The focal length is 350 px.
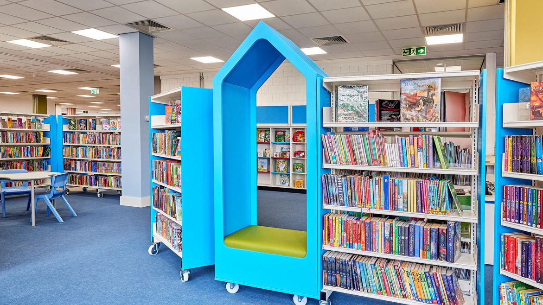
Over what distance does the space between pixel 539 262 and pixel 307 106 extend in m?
1.86

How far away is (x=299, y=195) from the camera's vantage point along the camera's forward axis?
27.2ft

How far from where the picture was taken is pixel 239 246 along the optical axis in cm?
310

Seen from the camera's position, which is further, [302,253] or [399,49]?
[399,49]

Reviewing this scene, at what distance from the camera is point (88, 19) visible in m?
5.93

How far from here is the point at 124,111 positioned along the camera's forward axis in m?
6.99

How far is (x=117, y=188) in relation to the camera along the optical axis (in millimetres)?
7960

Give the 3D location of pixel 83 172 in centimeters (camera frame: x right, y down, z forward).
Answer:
(-451, 47, 842)

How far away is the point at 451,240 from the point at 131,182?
19.9 ft

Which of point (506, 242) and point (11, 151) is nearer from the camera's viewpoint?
point (506, 242)

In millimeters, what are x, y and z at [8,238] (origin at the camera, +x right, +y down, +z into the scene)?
(-3527, 1160, 4710)

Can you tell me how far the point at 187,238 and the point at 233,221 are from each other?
0.46m

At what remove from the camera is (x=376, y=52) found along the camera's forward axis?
795 cm

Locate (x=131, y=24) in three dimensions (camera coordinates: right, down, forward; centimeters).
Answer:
(-248, -228, 623)

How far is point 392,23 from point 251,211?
436 cm

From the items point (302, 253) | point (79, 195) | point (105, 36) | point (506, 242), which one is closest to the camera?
point (506, 242)

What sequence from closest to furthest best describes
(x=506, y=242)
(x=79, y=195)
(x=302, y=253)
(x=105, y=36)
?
(x=506, y=242)
(x=302, y=253)
(x=105, y=36)
(x=79, y=195)

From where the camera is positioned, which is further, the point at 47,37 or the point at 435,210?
the point at 47,37

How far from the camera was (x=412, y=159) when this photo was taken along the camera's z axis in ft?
8.48

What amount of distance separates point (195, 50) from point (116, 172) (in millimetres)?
3345

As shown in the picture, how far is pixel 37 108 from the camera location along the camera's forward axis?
15579 mm

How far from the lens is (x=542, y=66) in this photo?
2.16 metres

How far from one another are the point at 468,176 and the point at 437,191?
3.91 ft
